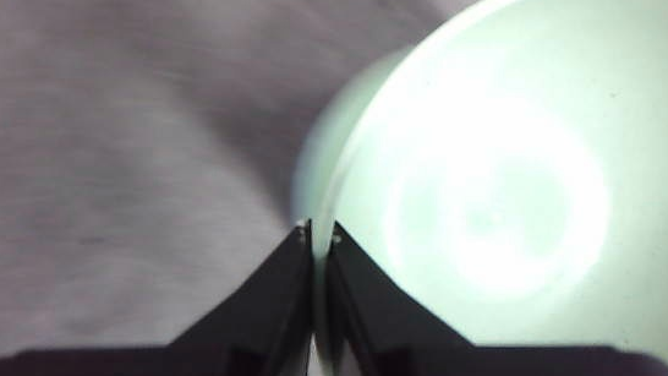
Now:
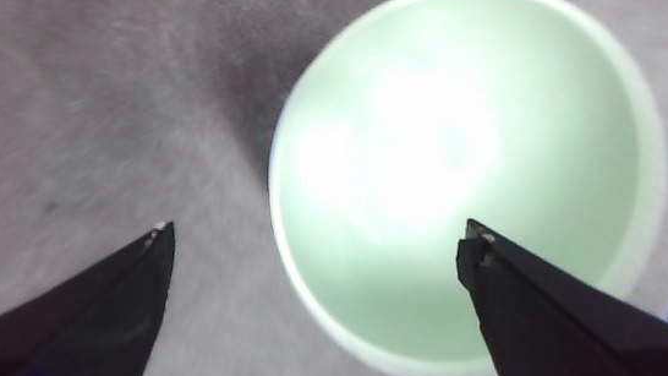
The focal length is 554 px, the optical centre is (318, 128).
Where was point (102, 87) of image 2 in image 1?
[140, 127]
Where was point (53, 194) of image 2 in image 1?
[89, 226]
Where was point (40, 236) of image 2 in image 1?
[75, 268]
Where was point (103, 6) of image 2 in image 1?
[144, 54]
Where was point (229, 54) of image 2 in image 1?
[257, 98]
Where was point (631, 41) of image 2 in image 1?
hidden
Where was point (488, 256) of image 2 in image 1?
on the gripper
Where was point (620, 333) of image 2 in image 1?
on the gripper
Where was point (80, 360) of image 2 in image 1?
on the gripper
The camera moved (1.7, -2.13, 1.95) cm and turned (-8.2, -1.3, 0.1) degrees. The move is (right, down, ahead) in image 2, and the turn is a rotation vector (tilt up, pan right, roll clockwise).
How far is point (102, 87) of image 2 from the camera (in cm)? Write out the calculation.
Match in image 1: (140, 127)
Lens distortion: small
With the camera's turn undone = (140, 127) rotated by (8.2, 1.3, -0.1) degrees = (152, 48)
Parallax in x = 152 - 102 = 50 px
Pixels from centre = 152 - 318 = -166 px
Depth = (focal length * move right - pixels from centre * move ahead) / parallax = (554 * 1.7 - (-166) * 1.95) / 50 = (941.8 - (-323.7)) / 50 = 1265.5 / 50 = 25.3 cm
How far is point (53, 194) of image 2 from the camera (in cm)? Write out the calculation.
Match in image 1: (89, 226)
Lens distortion: small
With the camera's turn undone = (89, 226) rotated by (8.2, 1.3, -0.1) degrees = (107, 146)
Parallax in x = 107 - 53 = 54 px
Pixels from centre = 107 - 318 = -211 px
Depth = (focal length * move right - pixels from centre * move ahead) / parallax = (554 * 1.7 - (-211) * 1.95) / 54 = (941.8 - (-411.45)) / 54 = 1353.25 / 54 = 25.1 cm
